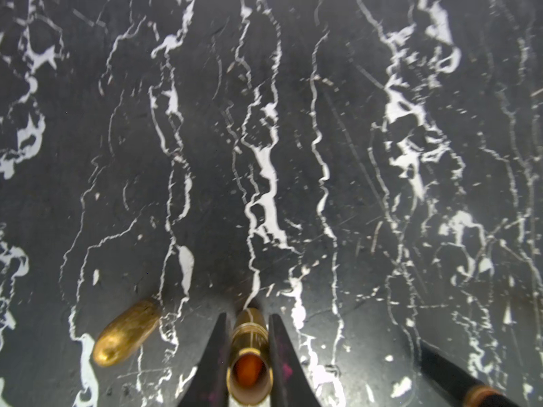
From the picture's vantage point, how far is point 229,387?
0.199 ft

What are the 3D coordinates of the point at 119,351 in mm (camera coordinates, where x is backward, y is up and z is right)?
(-100, -63, -70)

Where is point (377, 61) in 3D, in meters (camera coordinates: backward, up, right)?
(-0.164, 0.093, 0.073)

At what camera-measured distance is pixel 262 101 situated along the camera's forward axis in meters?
0.151

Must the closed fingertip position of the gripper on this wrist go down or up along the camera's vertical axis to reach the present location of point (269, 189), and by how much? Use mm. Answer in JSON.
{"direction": "up", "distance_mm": 57}

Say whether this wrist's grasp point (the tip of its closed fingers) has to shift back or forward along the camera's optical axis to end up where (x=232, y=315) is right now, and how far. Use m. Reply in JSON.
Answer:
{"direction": "forward", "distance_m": 0.041}

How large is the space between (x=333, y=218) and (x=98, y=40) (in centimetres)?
19.0

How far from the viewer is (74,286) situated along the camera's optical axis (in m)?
0.127

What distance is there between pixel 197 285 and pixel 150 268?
30 millimetres

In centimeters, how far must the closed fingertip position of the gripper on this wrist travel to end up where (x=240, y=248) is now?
5.3

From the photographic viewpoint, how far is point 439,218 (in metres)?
0.160

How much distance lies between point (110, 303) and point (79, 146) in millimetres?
93

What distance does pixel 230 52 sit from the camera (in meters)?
0.151

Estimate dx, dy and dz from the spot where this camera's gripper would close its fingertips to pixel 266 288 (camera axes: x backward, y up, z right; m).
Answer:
(-0.046, 0.000, 0.004)

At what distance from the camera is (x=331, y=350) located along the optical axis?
0.144 metres

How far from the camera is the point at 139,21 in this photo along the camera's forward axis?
0.474ft

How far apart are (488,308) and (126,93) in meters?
0.268

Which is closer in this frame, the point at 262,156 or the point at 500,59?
the point at 262,156

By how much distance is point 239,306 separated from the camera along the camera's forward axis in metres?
0.139

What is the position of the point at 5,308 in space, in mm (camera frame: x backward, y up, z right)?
(-122, -58, -156)

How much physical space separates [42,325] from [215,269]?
104 millimetres

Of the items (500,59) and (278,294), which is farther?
(500,59)

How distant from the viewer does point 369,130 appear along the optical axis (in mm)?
159

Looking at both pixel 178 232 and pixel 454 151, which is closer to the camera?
pixel 178 232

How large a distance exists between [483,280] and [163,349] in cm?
20.5
